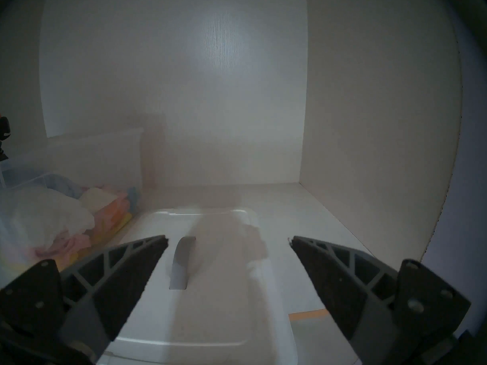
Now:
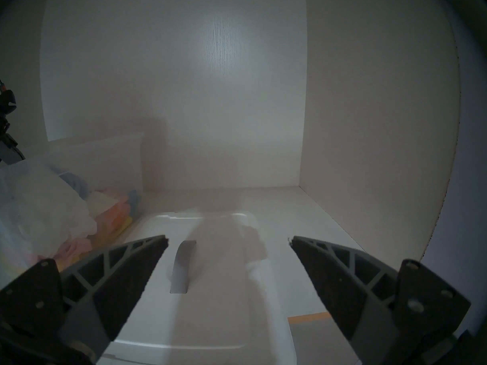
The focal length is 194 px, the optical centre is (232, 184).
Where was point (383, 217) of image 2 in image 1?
[384, 213]
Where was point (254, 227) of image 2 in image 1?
[254, 224]
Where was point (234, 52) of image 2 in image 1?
[234, 48]
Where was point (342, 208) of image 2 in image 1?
[343, 204]
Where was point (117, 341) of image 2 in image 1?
[116, 339]
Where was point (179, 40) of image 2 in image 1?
[179, 35]
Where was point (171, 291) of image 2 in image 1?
[171, 287]
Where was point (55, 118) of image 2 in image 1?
[54, 115]
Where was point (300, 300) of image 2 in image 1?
[300, 297]
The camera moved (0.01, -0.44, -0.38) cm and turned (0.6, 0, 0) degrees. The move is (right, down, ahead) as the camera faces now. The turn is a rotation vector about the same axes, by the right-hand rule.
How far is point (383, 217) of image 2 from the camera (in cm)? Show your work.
In image 1: (384, 213)
Lens distortion: too large to triangulate
Depth: about 32.7 cm
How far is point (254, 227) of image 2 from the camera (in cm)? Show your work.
In image 1: (254, 224)
Lens distortion: small
Corrected for the turn = (254, 224) rotated by (-0.6, 0, 0) degrees = (254, 226)
Disparity in y = 226 - 227 = -1 px, too small to triangulate
Depth: about 45.2 cm
